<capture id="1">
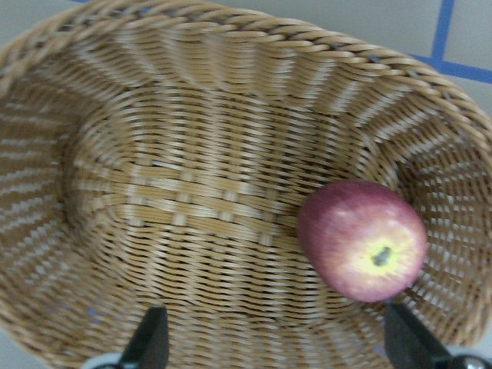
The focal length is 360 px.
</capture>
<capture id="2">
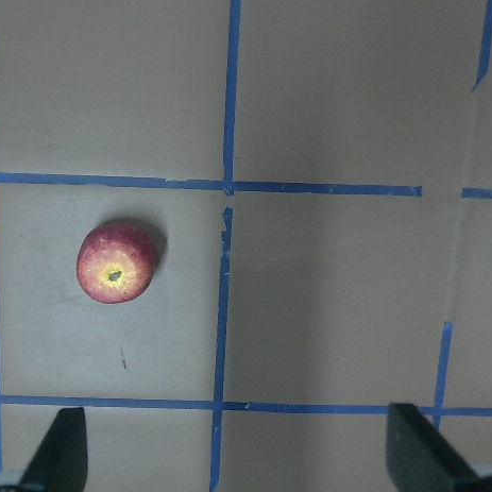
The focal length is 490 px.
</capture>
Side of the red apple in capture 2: left.
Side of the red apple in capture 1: right.
